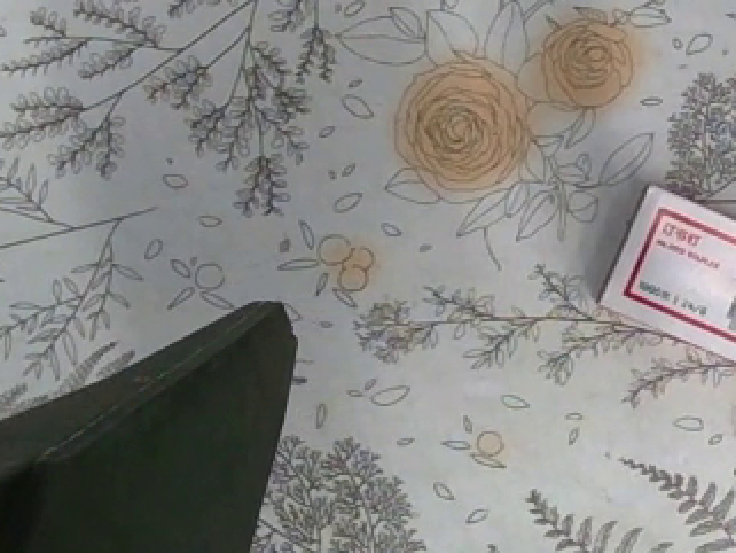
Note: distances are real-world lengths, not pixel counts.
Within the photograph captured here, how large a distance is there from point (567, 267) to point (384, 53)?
8.2cm

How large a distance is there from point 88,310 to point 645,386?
0.163 metres

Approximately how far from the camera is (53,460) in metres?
0.094

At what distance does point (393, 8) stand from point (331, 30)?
0.019 m

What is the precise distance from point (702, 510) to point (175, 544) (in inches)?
8.20

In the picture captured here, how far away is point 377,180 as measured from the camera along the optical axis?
29.3cm

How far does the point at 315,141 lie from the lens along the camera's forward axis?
0.295 metres

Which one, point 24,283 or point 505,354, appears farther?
point 24,283

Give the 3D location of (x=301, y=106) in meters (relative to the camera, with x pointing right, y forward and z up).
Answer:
(-0.018, 0.295, 0.050)

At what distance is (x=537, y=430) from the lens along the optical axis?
0.952ft

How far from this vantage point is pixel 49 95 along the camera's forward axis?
0.308 meters

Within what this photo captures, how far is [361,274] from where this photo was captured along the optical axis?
296 mm

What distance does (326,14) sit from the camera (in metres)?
0.291

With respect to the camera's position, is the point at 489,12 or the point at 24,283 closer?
the point at 489,12

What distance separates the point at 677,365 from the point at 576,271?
0.041 meters

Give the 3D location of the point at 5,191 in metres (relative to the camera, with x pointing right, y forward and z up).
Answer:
(-0.101, 0.312, 0.026)

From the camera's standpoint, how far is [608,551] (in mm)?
289

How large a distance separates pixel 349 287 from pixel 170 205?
0.057 metres

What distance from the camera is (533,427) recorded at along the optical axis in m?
0.290

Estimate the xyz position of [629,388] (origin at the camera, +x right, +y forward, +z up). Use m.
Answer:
(0.076, 0.284, -0.033)
